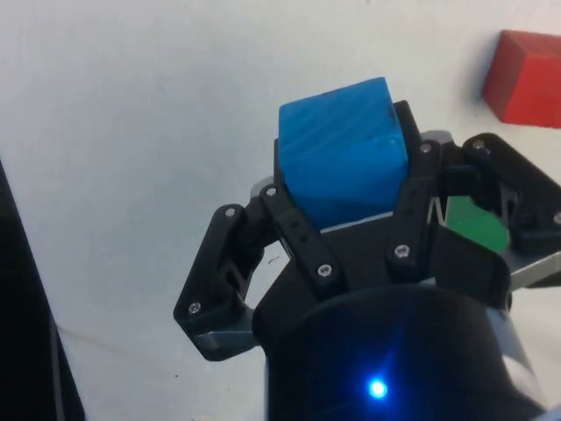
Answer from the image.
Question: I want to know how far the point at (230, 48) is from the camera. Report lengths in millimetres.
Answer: 396 millimetres.

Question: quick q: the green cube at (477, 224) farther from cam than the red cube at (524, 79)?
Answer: Yes.

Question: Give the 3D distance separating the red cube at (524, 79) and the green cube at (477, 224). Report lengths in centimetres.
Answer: 11.9 centimetres.

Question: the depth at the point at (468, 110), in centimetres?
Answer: 42.0 centimetres.

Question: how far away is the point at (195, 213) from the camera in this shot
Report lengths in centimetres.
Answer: 48.8 centimetres.

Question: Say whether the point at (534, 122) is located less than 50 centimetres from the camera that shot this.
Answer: Yes.

